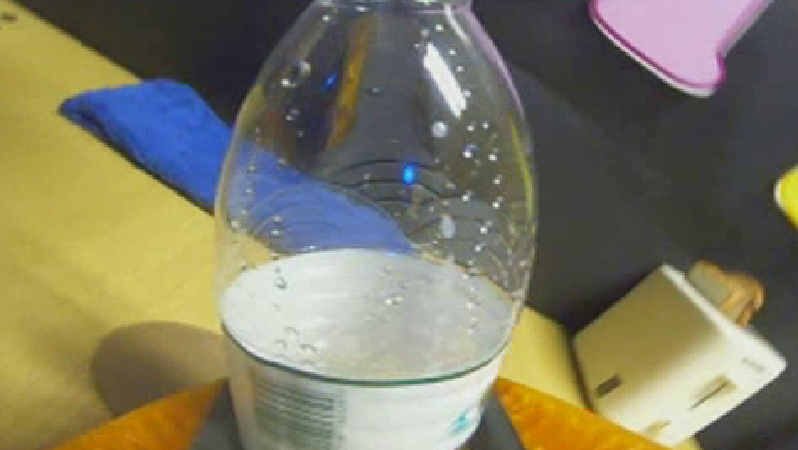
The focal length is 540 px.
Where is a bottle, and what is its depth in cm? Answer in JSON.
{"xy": [376, 192], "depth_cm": 9.1}
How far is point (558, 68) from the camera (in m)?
0.503
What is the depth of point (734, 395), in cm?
39.4
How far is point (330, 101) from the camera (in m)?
0.093
